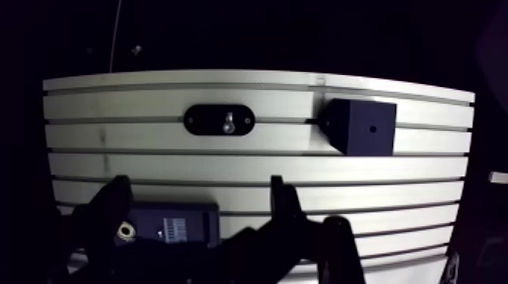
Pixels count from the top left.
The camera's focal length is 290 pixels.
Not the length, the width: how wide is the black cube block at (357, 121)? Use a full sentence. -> To grasp the black cube block at (357, 121), the gripper must open about 7.3 cm.
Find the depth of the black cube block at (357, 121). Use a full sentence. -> The z-distance from the camera to the black cube block at (357, 121) is 36.6 cm.
